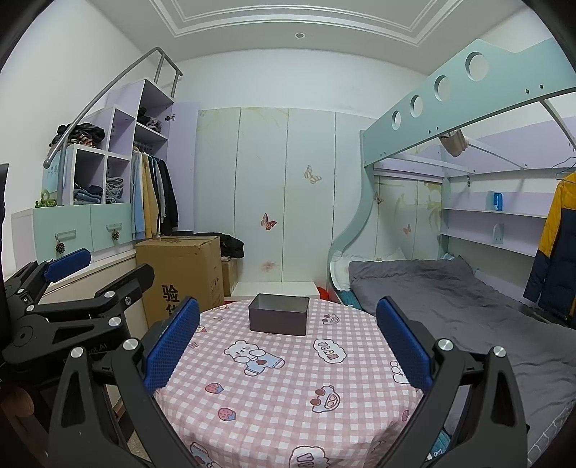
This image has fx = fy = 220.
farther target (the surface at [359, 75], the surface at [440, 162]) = surface at [359, 75]
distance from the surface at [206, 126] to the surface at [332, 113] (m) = 1.07
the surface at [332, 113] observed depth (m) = 1.66
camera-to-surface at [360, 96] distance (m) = 1.66
